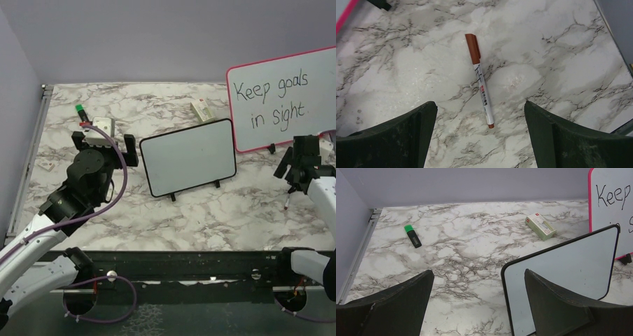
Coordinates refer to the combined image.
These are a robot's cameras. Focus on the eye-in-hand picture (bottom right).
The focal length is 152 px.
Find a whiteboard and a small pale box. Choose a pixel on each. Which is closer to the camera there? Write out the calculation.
Whiteboard: pixel (564, 262), depth ≈ 31.5 cm
Small pale box: pixel (540, 227), depth ≈ 54.8 cm
Depths: 31.5 < 54.8
Answer: whiteboard
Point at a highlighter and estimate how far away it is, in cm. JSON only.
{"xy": [412, 235], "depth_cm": 52.2}
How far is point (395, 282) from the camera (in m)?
0.442
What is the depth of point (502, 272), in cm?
27.1
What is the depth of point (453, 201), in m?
0.656
